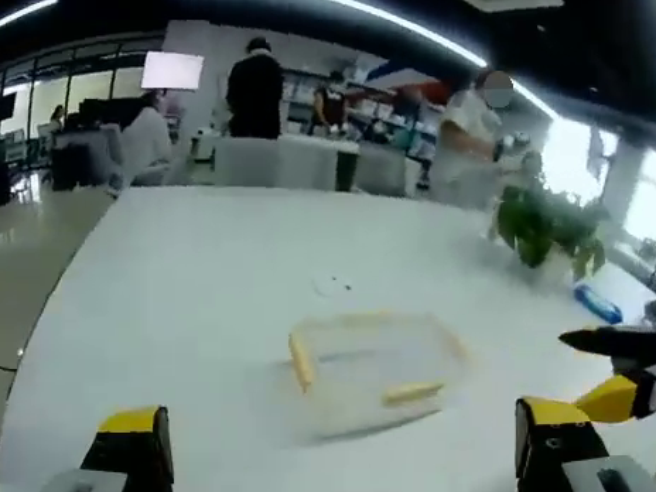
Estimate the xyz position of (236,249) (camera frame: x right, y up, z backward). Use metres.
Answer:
(-0.176, -0.005, -0.560)

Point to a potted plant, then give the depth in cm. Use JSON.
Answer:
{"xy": [546, 226], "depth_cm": 59.1}

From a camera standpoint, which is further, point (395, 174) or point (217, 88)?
point (217, 88)

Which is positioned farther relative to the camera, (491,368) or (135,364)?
(491,368)

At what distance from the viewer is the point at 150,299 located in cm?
37.9

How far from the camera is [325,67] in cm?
418.1

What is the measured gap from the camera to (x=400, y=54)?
420.4cm

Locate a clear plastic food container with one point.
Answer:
(378, 368)

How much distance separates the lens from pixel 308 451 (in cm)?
22.5

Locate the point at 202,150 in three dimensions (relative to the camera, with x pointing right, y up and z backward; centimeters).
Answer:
(-114.9, 88.7, -249.0)

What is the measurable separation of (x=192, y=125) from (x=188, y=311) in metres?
4.259

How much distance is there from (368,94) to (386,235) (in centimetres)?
447.4

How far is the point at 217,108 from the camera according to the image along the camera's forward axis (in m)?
3.812

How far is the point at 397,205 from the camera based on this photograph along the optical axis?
42.81 inches

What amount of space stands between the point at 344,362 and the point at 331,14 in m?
4.730

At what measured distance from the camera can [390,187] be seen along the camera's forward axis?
2246mm

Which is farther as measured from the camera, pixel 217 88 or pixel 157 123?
pixel 217 88

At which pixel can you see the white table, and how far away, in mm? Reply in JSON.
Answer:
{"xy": [207, 311], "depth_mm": 384}

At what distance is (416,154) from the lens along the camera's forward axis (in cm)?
460.9

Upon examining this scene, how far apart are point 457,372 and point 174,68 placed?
9.406 feet
